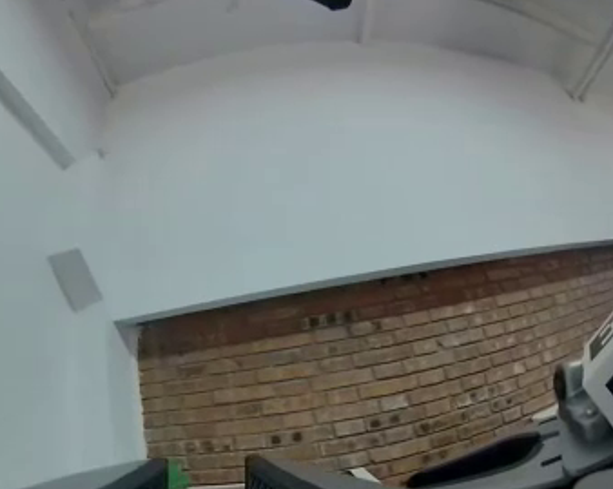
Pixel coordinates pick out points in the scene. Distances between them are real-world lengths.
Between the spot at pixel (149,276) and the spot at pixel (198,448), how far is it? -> approx. 0.687 meters
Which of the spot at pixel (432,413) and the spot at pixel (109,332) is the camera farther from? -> the spot at pixel (432,413)
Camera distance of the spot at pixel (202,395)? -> approx. 0.840 meters
